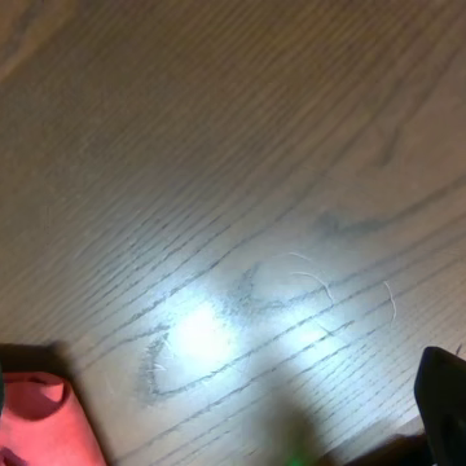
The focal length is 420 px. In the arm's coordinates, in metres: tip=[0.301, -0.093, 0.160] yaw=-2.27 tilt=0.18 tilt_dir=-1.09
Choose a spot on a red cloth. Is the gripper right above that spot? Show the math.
Red cloth: pixel (44, 435)
Where the gripper would land: (188, 215)
Error right in the image ≈ -0.094 m
Error up in the image ≈ -0.139 m
Image right, in the arm's axes = (cos(yaw), sin(yaw)) = (cos(-2.27), sin(-2.27)) = (-0.644, -0.765)
Image up, in the arm's axes = (-sin(yaw), cos(yaw)) = (0.765, -0.644)
Move = error right × image right + error up × image up = -0.094 × (-0.644, -0.765) + (-0.139) × (0.765, -0.644) = (-0.046, 0.161) m
Goal = tip + move = (0.301, -0.093) + (-0.046, 0.161) = (0.255, 0.068) m
Length of the move = √((-0.046)² + 0.161²) = 0.167 m
Lined up (within 0.02 m)? 0.167 ≥ 0.02, so no
